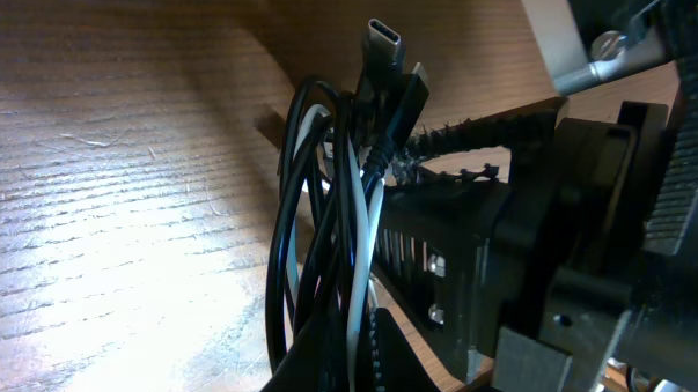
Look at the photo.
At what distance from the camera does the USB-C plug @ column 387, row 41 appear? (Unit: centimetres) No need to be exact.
13 cm
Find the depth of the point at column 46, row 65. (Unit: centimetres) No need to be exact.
12 cm
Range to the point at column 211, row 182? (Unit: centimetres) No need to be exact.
16 cm
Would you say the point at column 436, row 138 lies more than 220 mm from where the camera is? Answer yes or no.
No
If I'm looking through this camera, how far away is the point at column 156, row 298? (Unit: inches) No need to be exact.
6 in
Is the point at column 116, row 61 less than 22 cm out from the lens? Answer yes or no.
Yes
